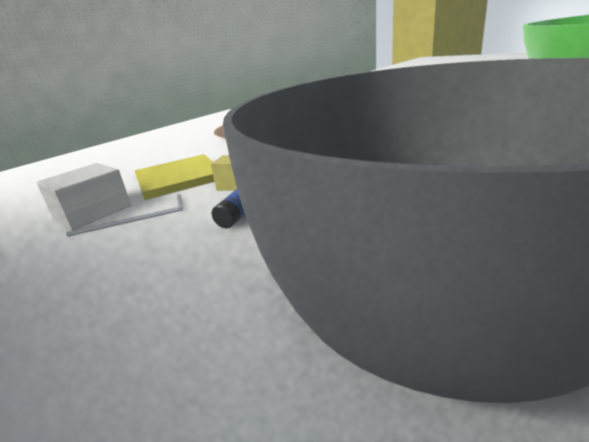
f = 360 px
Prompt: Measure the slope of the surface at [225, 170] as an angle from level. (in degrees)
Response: 90

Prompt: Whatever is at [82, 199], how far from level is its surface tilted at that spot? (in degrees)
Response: 90

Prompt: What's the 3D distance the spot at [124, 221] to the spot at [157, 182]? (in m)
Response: 0.063

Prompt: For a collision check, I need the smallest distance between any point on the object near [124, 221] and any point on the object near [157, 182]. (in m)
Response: 0.014

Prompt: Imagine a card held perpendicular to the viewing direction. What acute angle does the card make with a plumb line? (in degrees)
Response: 27

